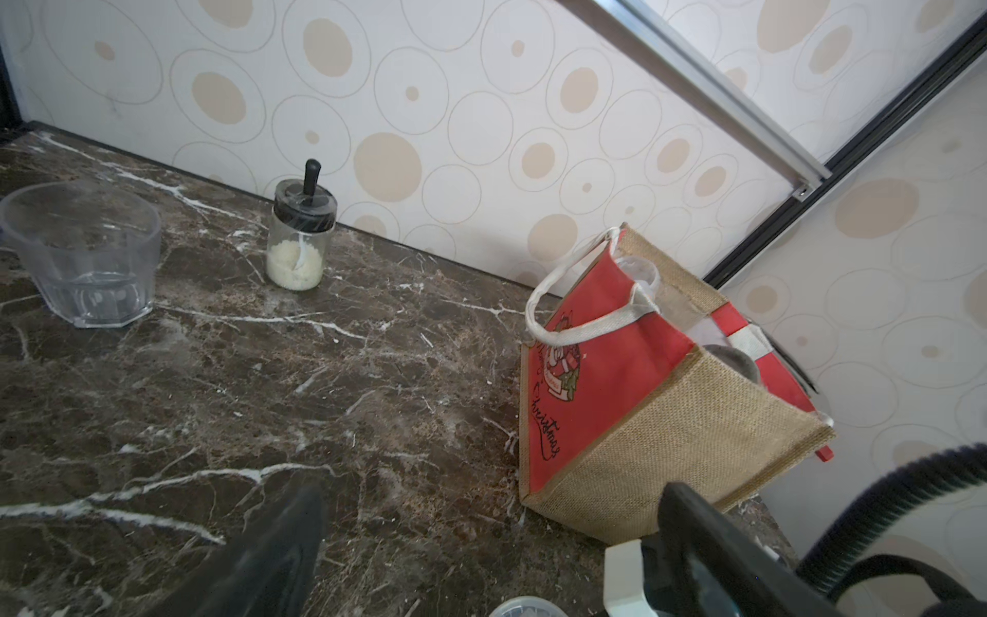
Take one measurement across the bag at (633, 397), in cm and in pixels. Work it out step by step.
Actual span ≈ 34.8 cm
Endpoints: (519, 480), (744, 318)
Span in the image = sqrt((744 - 519)^2 + (480 - 318)^2) = 277 px
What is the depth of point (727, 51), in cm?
51.7
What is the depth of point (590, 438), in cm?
34.2
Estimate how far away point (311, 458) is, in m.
0.316
